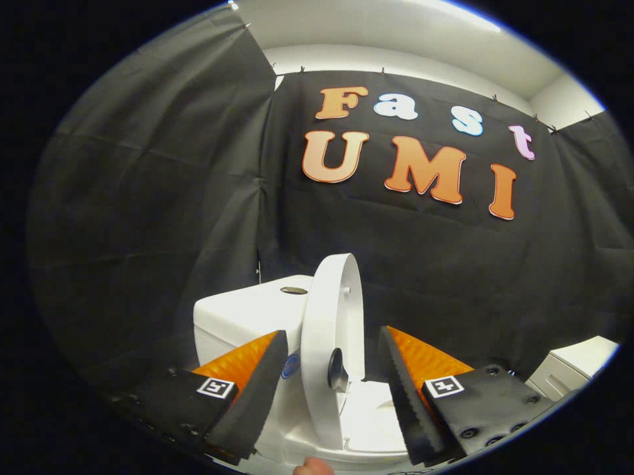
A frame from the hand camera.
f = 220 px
Q1. Guess how far the black cloth wall at <159, 218> is from the lens. Measure in centimeters. No need to be exact. Just the number.
A1. 69

Q2. The surface at <280, 171>: how much farther than the surface at <393, 320>? Measure in centimeters. No need to be exact. Just the number.
A2. 23

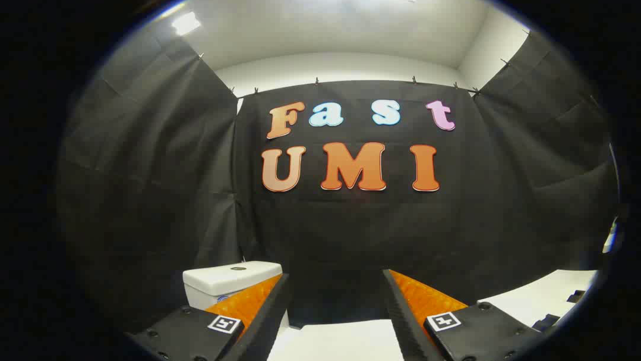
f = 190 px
Q3. Guess how far the white tank at <231, 278> is from the lens. Measure in centimeters. No need to be exact. Just the number.
A3. 40

Q4. The surface at <277, 190>: how much farther than the surface at <370, 236>? Measure in centimeters. No need to be exact. Just the number.
A4. 23

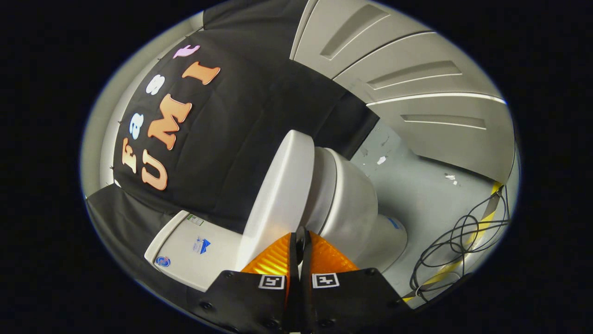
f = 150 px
Q5. Guess how far the tank at <194, 246> is from the lens. Measure in centimeters. No need to be exact. Just the number.
A5. 36

